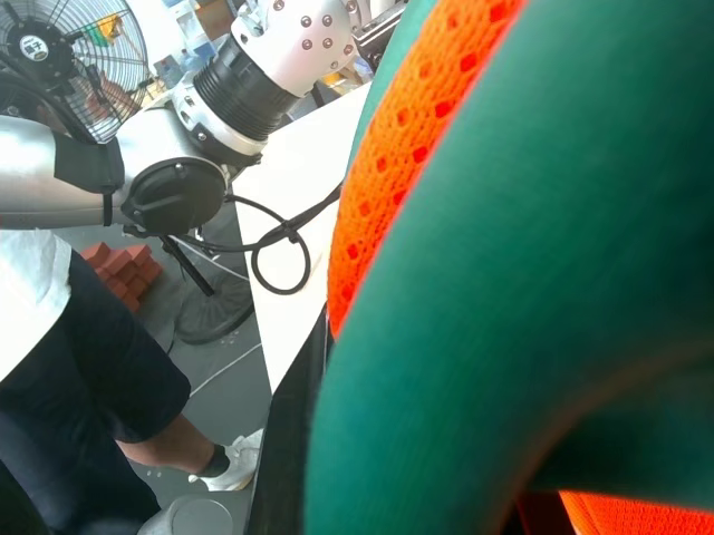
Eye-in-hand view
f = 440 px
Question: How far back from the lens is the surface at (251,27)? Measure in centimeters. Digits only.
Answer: 24.6

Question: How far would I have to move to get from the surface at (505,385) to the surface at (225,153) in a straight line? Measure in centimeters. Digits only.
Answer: 27.0

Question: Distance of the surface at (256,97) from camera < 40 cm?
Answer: Yes.

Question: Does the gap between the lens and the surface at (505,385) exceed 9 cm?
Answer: No.

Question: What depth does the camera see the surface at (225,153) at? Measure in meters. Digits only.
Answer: 0.289

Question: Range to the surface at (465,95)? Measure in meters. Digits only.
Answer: 0.061

